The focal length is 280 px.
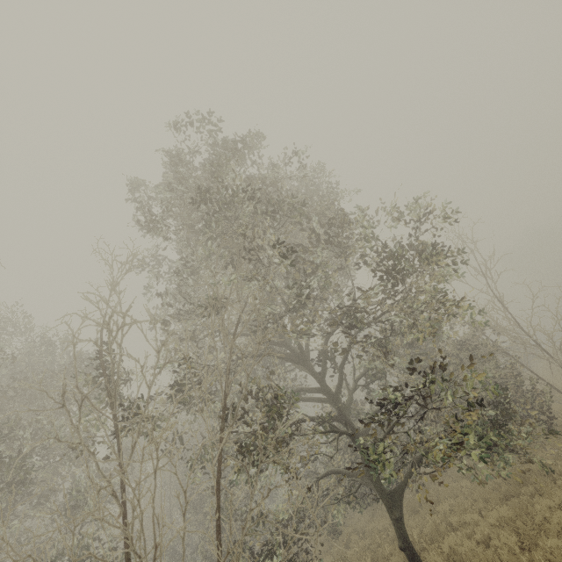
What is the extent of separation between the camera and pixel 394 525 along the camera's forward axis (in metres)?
7.81

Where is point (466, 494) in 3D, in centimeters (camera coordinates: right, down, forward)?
(712, 819, 1077)

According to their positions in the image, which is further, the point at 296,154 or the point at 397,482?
the point at 397,482

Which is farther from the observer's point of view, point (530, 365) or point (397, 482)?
point (530, 365)

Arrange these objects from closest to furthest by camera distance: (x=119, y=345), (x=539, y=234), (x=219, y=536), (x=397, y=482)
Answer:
1. (x=219, y=536)
2. (x=119, y=345)
3. (x=397, y=482)
4. (x=539, y=234)

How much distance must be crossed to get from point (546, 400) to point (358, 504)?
28.7 ft

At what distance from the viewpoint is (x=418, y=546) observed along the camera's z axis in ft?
30.3

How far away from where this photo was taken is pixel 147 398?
17.9 feet

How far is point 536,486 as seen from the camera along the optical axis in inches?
339

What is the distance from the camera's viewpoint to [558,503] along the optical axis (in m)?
7.27

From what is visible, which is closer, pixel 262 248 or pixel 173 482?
pixel 262 248

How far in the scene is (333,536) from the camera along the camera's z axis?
42.8 ft

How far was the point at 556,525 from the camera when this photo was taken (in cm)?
665

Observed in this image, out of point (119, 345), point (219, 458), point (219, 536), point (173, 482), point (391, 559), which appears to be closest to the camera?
point (219, 536)

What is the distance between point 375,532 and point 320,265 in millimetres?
10893

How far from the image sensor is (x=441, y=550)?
7.96m

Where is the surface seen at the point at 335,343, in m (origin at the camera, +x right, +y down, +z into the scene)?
(1.56, 1.81, 8.10)

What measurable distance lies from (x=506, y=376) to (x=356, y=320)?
8.88m

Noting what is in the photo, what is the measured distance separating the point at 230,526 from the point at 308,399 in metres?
5.88

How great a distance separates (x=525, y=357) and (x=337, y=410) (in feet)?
77.0

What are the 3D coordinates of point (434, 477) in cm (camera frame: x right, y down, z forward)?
(304, 389, 557)
